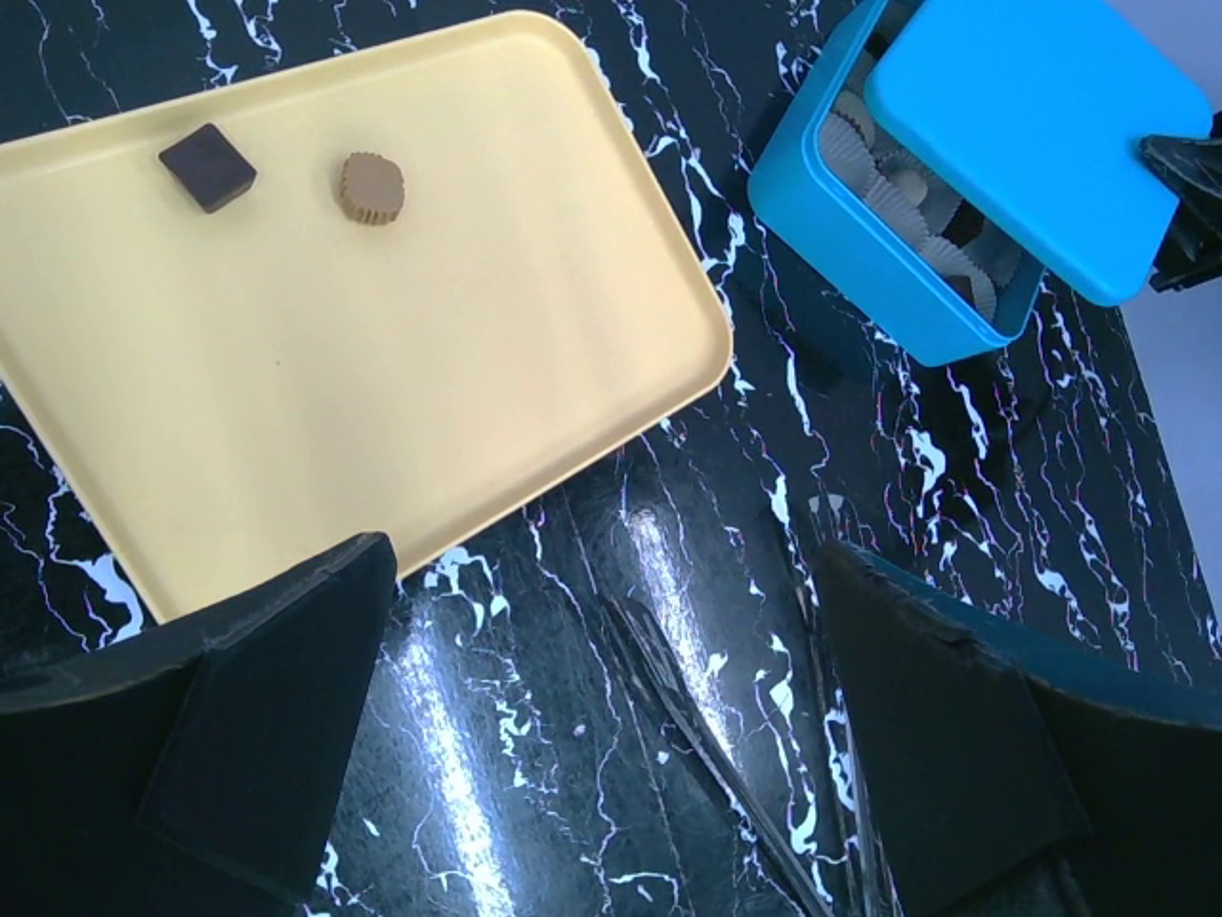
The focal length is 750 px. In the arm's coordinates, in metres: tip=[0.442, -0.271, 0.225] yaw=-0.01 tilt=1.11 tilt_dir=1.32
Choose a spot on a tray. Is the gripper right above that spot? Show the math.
Tray: pixel (260, 381)
Where the gripper would land: (407, 583)
Offset right in the picture: about -0.069 m
Offset up in the picture: about 0.084 m
Picture right, in the arm's axes = (cos(yaw), sin(yaw)) = (cos(-0.01), sin(-0.01)) = (1.000, -0.010)
Picture up, in the arm's axes = (-sin(yaw), cos(yaw)) = (0.010, 1.000)
Move = offset right * picture right + offset up * picture up = -0.069 * (1.000, -0.010) + 0.084 * (0.010, 1.000) = (-0.068, 0.085) m
Goal = tip + move = (0.442, -0.271) + (-0.068, 0.085) = (0.374, -0.186) m
Distance to move = sqrt((-0.068)^2 + 0.085^2) = 0.109 m
Lined up (within 0.02 m)? 0.109 >= 0.02, so no
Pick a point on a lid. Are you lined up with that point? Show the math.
Lid: pixel (1028, 100)
Where the gripper would land: (407, 583)
Offset right in the picture: about 0.292 m
Offset up in the picture: about 0.266 m
Picture right, in the arm's axes = (cos(yaw), sin(yaw)) = (cos(-0.01), sin(-0.01)) = (1.000, -0.010)
Picture up, in the arm's axes = (-sin(yaw), cos(yaw)) = (0.010, 1.000)
Move = offset right * picture right + offset up * picture up = 0.292 * (1.000, -0.010) + 0.266 * (0.010, 1.000) = (0.295, 0.263) m
Goal = tip + move = (0.442, -0.271) + (0.295, 0.263) = (0.737, -0.008) m
Distance to move = sqrt(0.295^2 + 0.263^2) = 0.395 m
Lined up (within 0.02 m)? 0.395 >= 0.02, so no
